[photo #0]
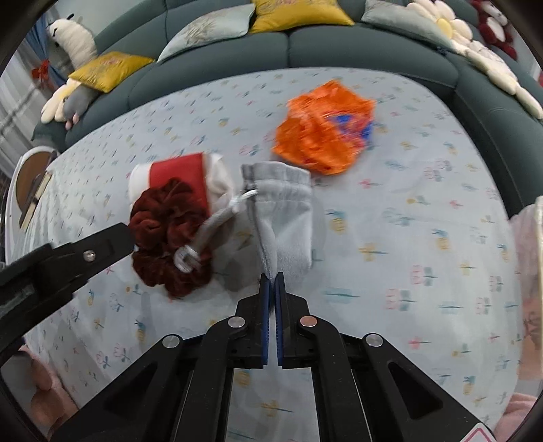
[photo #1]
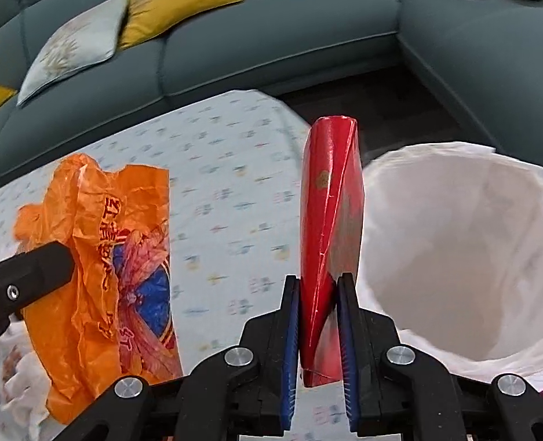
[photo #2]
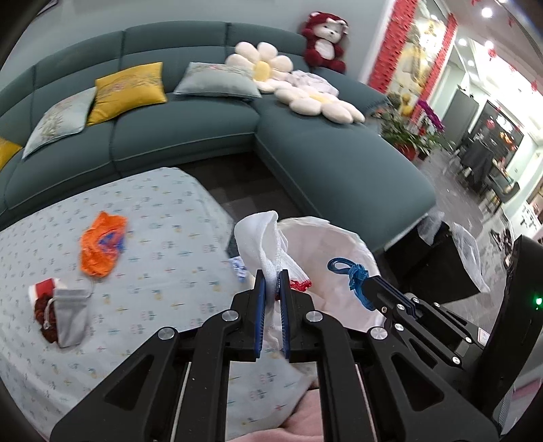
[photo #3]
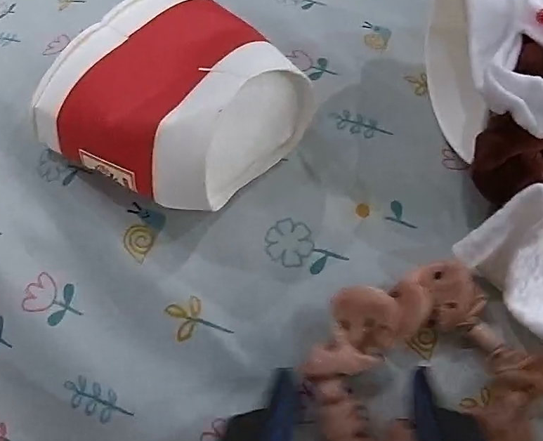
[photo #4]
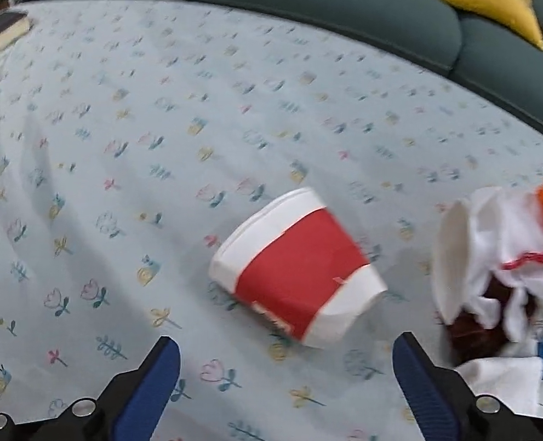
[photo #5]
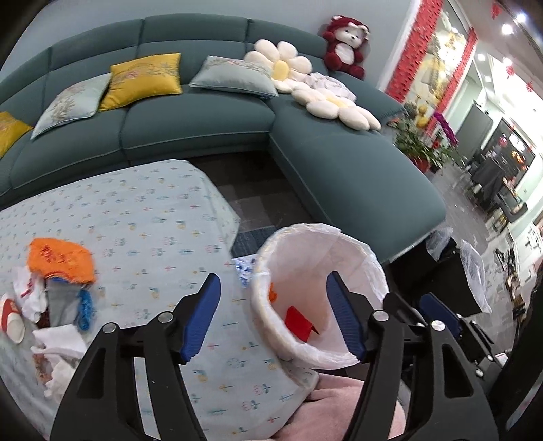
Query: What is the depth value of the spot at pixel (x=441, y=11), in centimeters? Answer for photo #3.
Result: Roughly 15.3 centimetres.
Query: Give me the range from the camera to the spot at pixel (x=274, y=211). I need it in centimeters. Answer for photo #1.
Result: Roughly 39.4 centimetres.
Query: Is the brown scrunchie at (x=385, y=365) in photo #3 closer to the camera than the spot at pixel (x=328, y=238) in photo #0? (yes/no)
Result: Yes.
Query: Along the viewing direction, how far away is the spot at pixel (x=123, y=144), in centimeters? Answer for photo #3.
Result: Roughly 12.3 centimetres.
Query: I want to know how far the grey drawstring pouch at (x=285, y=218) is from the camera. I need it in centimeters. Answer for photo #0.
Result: Roughly 13.3 centimetres.
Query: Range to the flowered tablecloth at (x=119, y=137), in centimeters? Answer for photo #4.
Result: Roughly 27.1 centimetres.
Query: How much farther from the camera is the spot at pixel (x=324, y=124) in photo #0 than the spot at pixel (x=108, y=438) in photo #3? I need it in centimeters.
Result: 5.5 centimetres.
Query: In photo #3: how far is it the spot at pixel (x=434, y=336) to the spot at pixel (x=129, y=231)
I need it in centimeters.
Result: Roughly 10.8 centimetres.
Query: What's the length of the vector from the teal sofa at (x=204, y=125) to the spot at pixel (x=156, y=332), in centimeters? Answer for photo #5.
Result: Roughly 87.9 centimetres.
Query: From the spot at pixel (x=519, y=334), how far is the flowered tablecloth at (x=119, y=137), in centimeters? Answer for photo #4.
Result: Roughly 34.0 centimetres.
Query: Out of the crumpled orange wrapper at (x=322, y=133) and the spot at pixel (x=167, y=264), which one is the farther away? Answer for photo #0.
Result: The crumpled orange wrapper at (x=322, y=133).
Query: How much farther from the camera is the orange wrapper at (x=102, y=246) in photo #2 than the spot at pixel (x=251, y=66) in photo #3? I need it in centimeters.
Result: 16.9 centimetres.
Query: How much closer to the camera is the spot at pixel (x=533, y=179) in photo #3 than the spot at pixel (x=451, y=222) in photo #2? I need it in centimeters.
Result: 149.3 centimetres.
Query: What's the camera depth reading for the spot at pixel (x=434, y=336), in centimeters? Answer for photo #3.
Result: Roughly 12.8 centimetres.
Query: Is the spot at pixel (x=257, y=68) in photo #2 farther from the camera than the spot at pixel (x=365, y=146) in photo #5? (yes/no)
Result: Yes.
